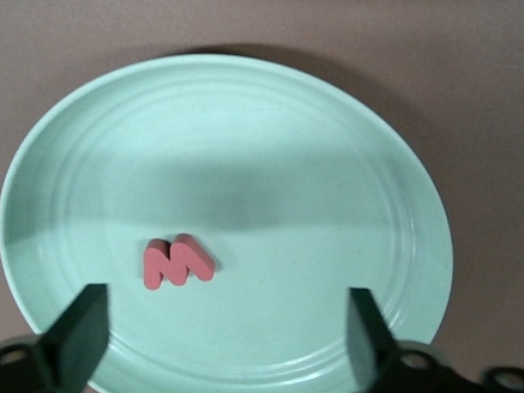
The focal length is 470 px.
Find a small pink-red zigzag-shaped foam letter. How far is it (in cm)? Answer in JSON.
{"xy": [167, 260], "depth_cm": 22.3}
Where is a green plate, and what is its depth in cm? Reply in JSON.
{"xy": [245, 153], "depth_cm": 20.5}
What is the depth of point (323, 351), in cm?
23.7
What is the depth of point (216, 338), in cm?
24.5
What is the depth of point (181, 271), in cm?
22.4
